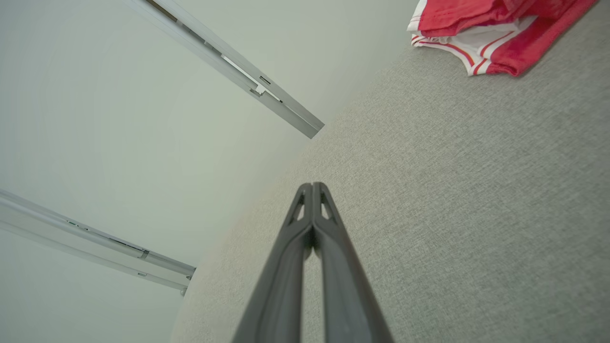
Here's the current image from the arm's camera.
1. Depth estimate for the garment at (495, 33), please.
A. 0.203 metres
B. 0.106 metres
A
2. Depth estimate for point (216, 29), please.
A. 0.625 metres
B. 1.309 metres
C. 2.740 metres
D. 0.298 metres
A
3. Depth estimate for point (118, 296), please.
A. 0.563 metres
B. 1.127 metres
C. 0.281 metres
B
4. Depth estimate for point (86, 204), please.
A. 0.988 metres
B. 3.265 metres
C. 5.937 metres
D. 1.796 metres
A
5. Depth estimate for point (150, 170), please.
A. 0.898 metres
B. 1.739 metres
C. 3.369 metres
A
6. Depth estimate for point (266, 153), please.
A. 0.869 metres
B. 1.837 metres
A
